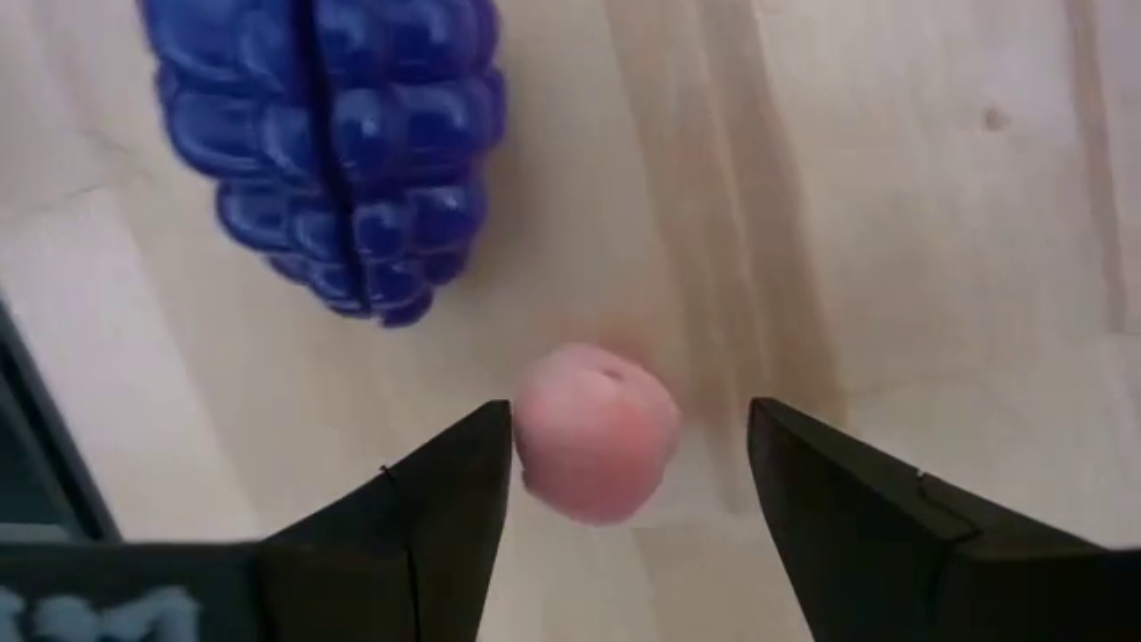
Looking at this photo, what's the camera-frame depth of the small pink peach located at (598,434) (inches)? 4.0
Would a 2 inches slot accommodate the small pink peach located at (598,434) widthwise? Yes
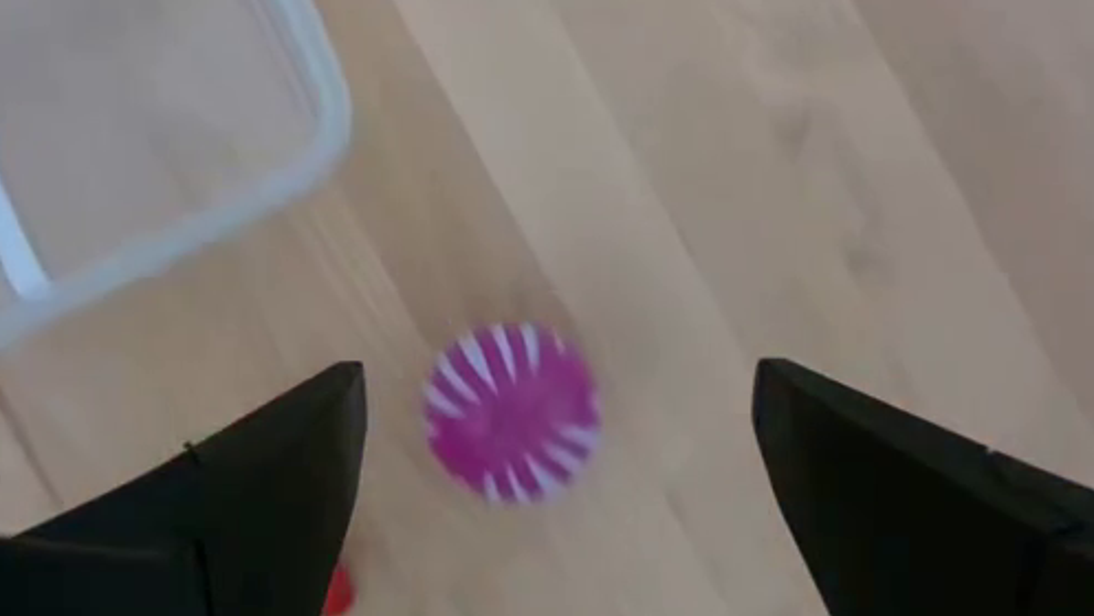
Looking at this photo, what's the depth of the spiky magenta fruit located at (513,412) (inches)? 8.4
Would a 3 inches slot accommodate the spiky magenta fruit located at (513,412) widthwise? Yes
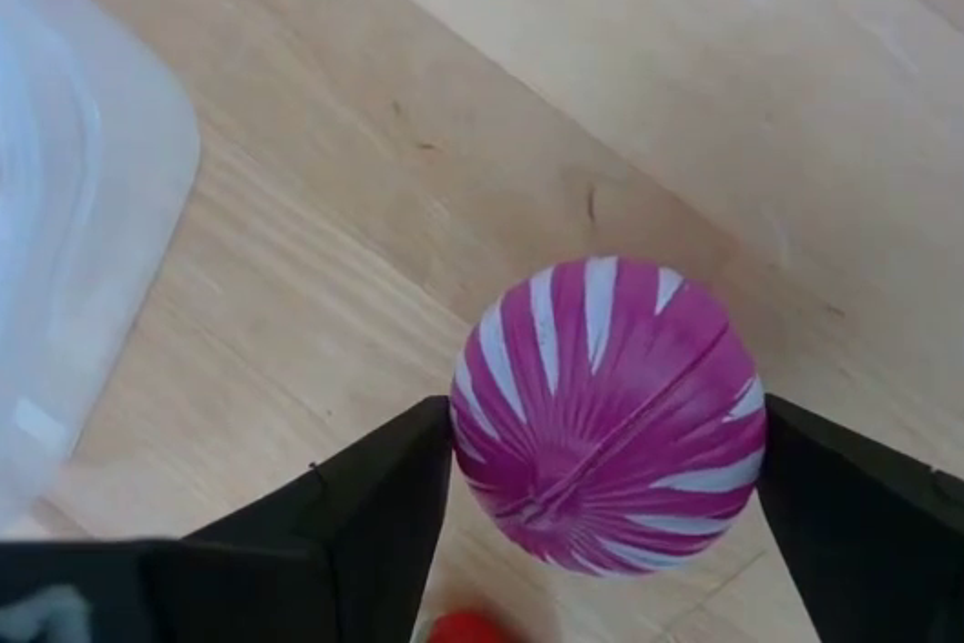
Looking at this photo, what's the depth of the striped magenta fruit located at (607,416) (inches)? 3.4
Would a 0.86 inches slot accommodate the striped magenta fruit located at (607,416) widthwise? No
